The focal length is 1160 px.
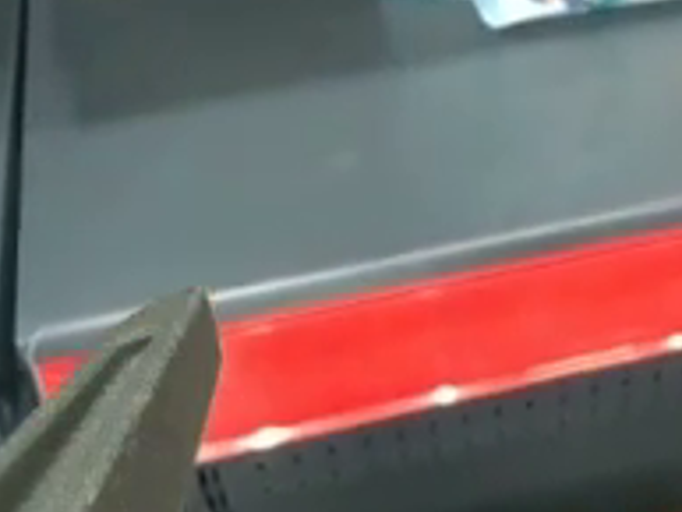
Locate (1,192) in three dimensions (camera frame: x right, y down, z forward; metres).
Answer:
(-0.112, -0.020, 0.432)

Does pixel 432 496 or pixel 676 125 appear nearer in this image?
pixel 676 125

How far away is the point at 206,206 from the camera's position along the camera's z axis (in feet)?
1.33

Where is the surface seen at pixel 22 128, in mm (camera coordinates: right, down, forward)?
(-115, -46, 474)

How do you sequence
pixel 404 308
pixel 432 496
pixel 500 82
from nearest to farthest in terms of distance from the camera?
1. pixel 404 308
2. pixel 500 82
3. pixel 432 496

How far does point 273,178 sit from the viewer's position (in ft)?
1.36

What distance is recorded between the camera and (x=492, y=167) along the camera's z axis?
39.9 centimetres

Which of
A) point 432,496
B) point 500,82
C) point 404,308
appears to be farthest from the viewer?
point 432,496

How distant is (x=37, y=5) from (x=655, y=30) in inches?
10.70

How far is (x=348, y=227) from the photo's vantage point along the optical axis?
1.254 ft

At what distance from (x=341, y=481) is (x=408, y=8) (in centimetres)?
44.6

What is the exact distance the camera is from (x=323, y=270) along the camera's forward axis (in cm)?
36.3

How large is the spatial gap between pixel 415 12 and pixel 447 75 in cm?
5.8

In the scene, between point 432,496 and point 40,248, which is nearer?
point 40,248

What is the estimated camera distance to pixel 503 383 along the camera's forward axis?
0.37 m

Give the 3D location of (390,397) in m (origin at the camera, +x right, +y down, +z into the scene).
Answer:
(0.016, 0.045, 0.367)

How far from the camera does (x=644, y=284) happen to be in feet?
1.20

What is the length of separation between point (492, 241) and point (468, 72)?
11.7cm

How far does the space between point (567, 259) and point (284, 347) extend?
3.58 inches

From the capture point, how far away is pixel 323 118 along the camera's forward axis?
44.3 cm

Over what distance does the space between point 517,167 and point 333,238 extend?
0.07 meters

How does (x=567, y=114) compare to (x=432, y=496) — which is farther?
(x=432, y=496)

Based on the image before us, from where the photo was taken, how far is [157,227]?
1.308 feet
